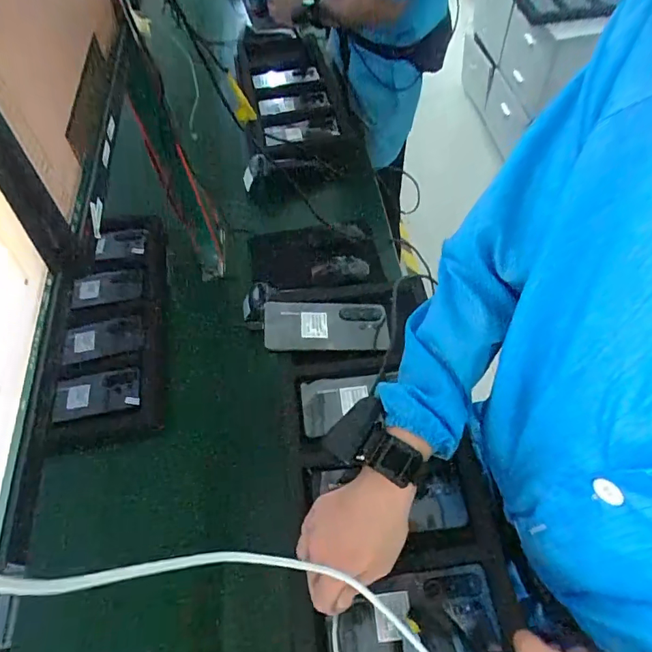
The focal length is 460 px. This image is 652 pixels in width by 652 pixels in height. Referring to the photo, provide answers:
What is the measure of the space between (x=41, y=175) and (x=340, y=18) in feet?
2.022

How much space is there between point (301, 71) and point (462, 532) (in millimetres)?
999

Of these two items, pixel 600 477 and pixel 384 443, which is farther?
pixel 384 443

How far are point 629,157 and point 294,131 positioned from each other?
889mm

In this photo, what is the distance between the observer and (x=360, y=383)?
60.5 centimetres

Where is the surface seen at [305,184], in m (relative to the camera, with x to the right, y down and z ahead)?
(-0.043, -0.294, 0.959)

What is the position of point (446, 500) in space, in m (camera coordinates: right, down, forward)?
(0.135, 0.196, 0.518)

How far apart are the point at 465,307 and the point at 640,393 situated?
157 millimetres

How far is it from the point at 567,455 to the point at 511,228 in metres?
0.175

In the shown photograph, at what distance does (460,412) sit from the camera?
411 mm

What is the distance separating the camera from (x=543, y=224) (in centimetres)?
32.6

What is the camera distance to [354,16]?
76.1 centimetres

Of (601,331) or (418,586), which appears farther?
(418,586)

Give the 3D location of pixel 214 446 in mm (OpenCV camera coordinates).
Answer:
(-134, 145, 556)

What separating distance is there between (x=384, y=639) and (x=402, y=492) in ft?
0.546

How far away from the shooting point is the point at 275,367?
59.9cm

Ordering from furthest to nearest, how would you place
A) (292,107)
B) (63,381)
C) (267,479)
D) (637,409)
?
(292,107) → (63,381) → (267,479) → (637,409)

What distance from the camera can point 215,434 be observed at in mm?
566

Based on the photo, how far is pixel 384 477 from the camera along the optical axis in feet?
1.378

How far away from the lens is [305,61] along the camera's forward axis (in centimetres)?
97.7

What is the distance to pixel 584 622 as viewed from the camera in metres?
0.380

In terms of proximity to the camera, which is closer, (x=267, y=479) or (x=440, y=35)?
(x=267, y=479)

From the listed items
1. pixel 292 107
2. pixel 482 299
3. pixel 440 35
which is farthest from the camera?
pixel 292 107
